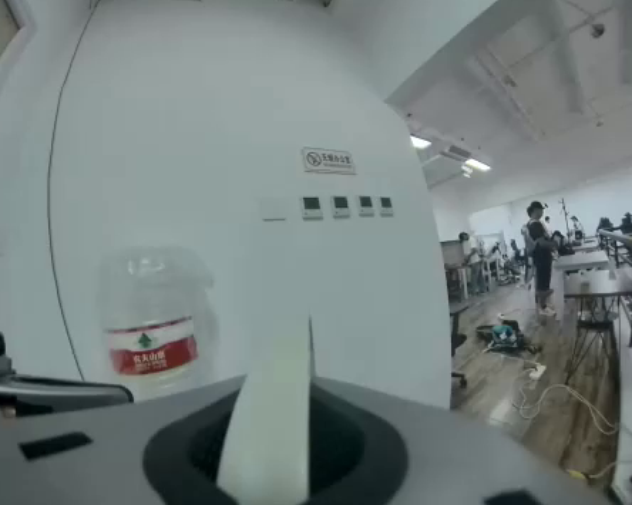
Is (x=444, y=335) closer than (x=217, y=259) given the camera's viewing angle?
No

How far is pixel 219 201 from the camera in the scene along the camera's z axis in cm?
65.3

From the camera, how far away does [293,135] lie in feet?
2.732

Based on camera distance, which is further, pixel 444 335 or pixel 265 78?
pixel 444 335

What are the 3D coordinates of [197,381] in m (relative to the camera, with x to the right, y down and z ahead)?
(-0.268, 0.301, 0.392)

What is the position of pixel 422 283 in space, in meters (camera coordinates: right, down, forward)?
(0.529, 0.147, 1.028)

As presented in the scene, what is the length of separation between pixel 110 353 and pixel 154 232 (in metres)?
0.383

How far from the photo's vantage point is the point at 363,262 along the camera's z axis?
876mm

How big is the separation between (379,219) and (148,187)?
2.983ft

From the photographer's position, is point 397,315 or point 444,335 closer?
point 397,315

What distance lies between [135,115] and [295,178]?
65.9 cm

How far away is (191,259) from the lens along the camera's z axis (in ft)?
1.428

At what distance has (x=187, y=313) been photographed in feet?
1.289

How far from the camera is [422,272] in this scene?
40.92 inches

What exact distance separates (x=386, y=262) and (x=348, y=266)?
20.8cm

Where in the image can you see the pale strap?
(275, 431)

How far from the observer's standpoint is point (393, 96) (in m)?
1.146

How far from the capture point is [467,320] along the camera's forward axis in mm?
3026
